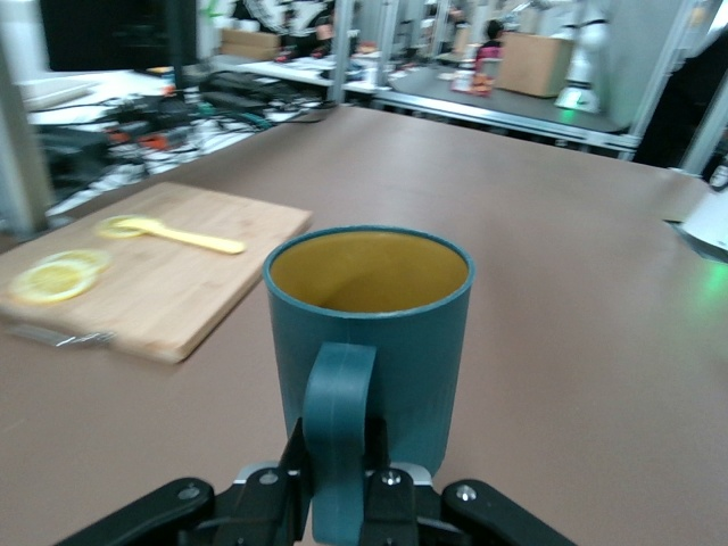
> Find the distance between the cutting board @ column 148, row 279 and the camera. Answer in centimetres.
43.6 centimetres
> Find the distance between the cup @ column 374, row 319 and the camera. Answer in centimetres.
13.4 centimetres
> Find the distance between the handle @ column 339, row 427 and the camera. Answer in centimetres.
12.3 centimetres
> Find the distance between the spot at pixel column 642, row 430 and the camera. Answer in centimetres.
37.1 centimetres
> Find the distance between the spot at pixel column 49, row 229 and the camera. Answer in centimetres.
50.6 centimetres
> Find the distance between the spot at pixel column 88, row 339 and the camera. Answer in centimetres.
36.7 centimetres
